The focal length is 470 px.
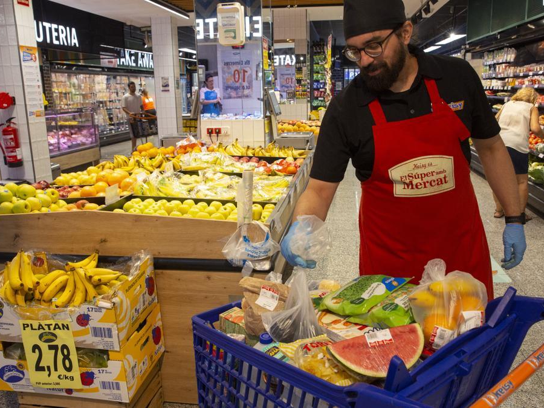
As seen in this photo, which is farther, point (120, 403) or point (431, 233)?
point (120, 403)

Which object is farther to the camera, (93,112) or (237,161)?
(93,112)

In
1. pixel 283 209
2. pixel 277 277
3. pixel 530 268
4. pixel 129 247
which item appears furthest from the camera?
pixel 530 268

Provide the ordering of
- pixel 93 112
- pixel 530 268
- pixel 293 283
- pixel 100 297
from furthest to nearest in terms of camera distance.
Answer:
pixel 93 112, pixel 530 268, pixel 100 297, pixel 293 283

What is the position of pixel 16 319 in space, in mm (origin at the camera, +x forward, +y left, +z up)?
(2066, 1107, -499)

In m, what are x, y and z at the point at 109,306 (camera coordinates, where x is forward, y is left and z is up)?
(1.94, 0.66, -0.42)

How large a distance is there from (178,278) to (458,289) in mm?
1606

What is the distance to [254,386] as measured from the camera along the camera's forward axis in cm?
98

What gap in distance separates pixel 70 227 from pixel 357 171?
1480 mm

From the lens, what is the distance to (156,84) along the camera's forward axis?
12.5 m

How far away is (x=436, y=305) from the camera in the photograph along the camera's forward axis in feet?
3.47

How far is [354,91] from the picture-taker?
176 centimetres

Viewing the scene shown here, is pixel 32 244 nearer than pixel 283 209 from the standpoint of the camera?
Yes

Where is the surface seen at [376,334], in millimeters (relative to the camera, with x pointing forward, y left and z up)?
(988, -220, -273)

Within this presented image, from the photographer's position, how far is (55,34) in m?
9.78

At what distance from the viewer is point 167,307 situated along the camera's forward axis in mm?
2464

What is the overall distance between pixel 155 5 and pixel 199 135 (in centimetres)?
605

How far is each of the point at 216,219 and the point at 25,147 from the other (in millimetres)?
4386

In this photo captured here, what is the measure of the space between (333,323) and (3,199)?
2.16 metres

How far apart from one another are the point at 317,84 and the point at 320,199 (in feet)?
56.8

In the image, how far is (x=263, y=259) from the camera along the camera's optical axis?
7.22 ft

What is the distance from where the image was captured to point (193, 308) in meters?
2.43

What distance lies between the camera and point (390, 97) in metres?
1.72
